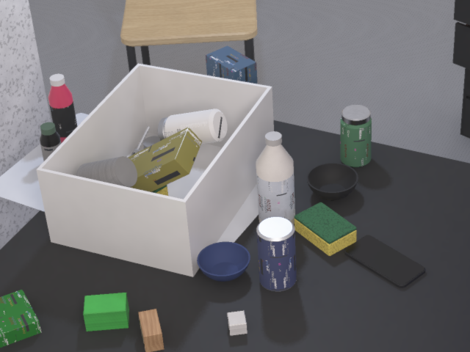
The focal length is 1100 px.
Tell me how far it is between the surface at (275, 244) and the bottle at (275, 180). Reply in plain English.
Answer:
Around 0.17 m, point to point.
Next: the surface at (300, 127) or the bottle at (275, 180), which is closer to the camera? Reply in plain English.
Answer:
The bottle at (275, 180) is the nearer one.
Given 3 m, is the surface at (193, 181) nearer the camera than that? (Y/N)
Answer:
Y
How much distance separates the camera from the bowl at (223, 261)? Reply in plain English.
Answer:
Roughly 2.01 m.
